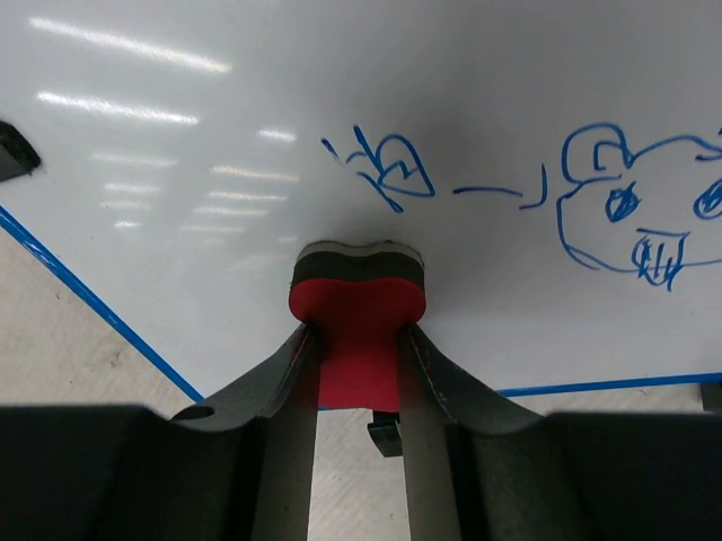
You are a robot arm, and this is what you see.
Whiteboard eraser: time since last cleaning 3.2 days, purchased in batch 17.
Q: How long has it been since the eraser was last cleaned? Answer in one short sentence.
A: The eraser was last cleaned 3.2 days ago.
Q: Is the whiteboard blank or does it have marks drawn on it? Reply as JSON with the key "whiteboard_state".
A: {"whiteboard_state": "drawn on"}
Q: How far is the doodles at (x=633, y=209) located from the eraser at (x=358, y=304) in inches? Answer in JSON.
A: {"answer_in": 3.2}
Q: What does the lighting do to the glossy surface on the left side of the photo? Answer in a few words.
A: Leaves bright streaky reflections
Q: Compute the depth of the doodles at (x=633, y=209) in camera coordinates. (in inches) Answer in JSON.
A: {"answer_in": 4.7}
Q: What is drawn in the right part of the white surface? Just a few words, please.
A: A blue cartoon face with ears
